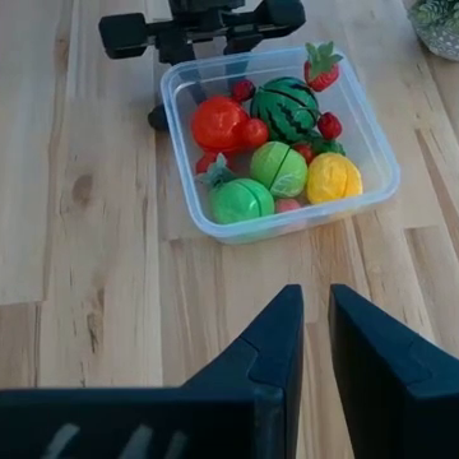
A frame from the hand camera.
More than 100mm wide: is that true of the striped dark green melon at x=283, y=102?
no
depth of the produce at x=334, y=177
37.5cm
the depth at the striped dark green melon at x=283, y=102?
37.9cm
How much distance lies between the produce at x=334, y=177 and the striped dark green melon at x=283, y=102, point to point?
8.4cm
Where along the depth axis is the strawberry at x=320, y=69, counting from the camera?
38.7cm
